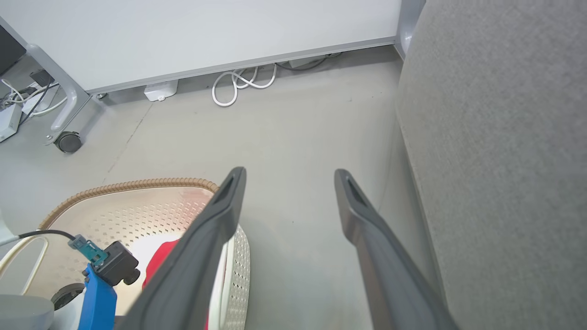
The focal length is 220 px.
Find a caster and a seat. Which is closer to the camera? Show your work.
Caster: at (68, 140), depth ≈ 61.4 cm
Seat: at (504, 161), depth ≈ 13.2 cm
Depths: 13.2 < 61.4
Closer to the camera: seat
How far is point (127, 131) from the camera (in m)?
0.643
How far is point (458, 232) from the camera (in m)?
0.182
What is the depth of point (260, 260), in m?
0.377
